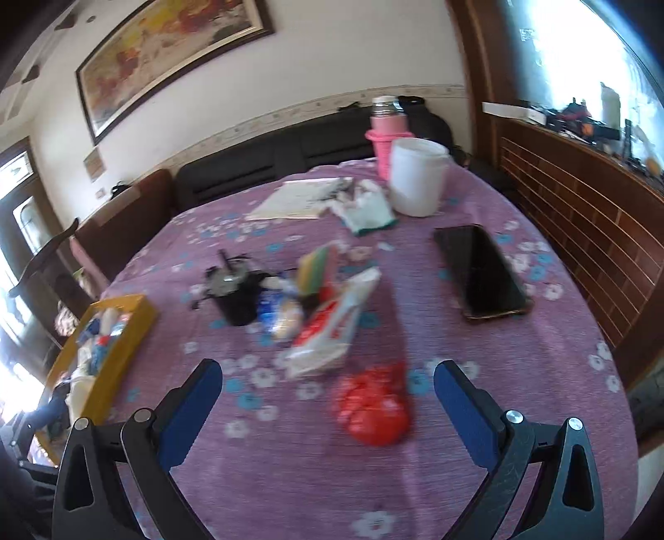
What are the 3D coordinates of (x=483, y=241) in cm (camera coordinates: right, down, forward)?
(19.6, -5.6, 27.5)

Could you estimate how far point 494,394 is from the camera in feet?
0.507

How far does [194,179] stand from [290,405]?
1.779 m

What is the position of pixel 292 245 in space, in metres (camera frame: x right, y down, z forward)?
(-0.054, -0.063, 0.385)

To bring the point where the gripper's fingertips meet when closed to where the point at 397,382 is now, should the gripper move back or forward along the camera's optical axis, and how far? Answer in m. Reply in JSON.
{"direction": "forward", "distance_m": 0.047}

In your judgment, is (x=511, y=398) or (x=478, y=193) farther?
(x=478, y=193)

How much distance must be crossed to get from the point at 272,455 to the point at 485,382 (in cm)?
17.8

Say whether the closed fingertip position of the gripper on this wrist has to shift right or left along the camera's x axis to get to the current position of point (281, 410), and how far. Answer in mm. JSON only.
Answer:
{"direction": "left", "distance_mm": 39}

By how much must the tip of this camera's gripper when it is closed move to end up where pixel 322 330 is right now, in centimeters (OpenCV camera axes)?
(-0.5, -0.3, 6.5)

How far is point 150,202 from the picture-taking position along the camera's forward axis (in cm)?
141.5

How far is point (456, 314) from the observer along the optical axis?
0.223 meters

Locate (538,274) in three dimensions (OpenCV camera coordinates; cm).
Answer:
(22.9, -1.3, 20.7)

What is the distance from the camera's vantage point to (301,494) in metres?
0.136

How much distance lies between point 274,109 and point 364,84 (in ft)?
2.013

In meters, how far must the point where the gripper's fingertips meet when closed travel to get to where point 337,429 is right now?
0.083

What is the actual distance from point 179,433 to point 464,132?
1.973 metres

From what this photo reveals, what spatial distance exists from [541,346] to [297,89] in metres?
1.785

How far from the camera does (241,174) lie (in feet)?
4.740

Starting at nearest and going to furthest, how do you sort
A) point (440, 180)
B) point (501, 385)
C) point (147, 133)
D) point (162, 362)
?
point (501, 385), point (162, 362), point (440, 180), point (147, 133)

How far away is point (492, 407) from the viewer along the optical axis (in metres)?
0.064

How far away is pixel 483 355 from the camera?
7.19 inches

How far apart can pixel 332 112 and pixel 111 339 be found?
1672 millimetres

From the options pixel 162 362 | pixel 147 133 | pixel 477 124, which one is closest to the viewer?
pixel 162 362

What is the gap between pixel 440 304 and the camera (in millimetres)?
236

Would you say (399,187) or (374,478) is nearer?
(374,478)

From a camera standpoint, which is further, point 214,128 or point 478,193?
point 214,128

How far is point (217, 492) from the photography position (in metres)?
0.140
